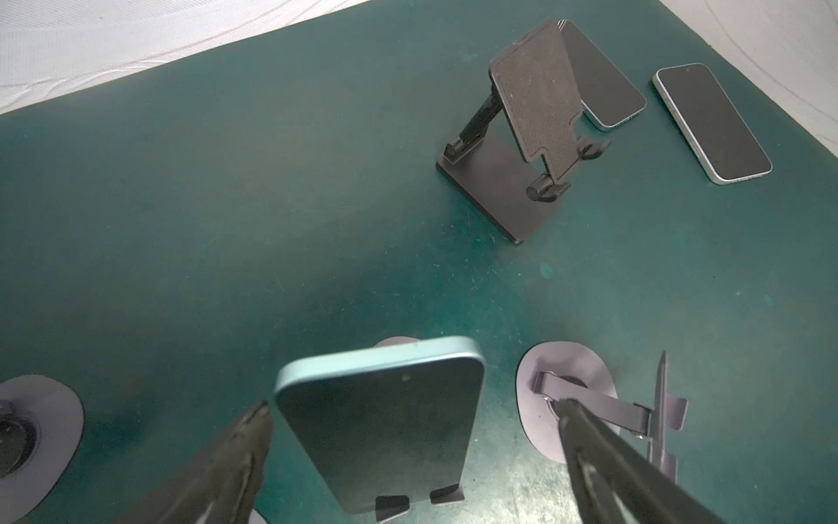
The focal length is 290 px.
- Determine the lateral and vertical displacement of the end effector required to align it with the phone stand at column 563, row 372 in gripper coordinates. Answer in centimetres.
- 12.4 cm to the right / 10.2 cm down
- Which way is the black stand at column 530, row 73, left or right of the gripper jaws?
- Right
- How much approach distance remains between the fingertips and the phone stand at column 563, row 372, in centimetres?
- 10.9 cm
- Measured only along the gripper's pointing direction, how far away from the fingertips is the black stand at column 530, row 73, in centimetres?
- 15.9 cm
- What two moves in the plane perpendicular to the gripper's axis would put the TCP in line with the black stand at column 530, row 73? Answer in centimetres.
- 8.0 cm to the right / 9.8 cm up
